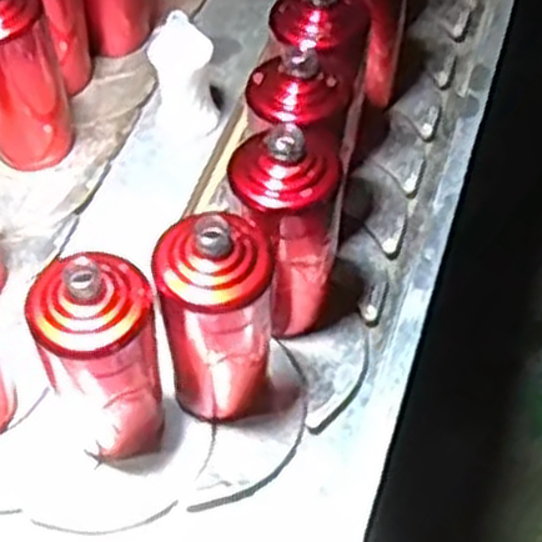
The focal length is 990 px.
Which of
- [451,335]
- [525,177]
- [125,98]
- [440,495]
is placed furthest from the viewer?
[525,177]

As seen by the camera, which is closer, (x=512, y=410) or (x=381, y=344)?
(x=381, y=344)

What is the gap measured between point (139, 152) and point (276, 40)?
192 mm

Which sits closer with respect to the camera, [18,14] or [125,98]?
[18,14]

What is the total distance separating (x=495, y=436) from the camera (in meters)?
1.554

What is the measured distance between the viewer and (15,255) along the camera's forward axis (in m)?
0.899

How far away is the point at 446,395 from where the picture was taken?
157.1cm

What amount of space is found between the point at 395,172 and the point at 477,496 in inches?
28.32

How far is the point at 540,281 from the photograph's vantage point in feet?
5.732

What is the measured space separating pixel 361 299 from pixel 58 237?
0.287 metres

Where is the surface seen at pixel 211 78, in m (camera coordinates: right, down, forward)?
(-0.063, -0.205, 1.054)

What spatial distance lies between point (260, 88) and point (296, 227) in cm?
11.6

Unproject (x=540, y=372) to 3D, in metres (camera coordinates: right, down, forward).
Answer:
(0.436, 0.166, 1.634)

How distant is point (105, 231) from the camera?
36.27 inches

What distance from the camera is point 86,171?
37.52 inches

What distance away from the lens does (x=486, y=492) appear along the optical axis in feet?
4.910

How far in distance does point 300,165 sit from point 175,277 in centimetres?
12.5

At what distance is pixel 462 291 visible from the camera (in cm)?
171.6

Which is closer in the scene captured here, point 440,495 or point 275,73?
point 275,73

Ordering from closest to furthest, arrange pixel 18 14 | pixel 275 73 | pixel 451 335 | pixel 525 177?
pixel 275 73
pixel 18 14
pixel 451 335
pixel 525 177

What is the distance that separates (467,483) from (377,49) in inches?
29.80

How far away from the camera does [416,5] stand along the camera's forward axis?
112.3 cm

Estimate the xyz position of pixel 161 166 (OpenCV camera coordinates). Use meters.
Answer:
(-0.106, -0.101, 0.953)
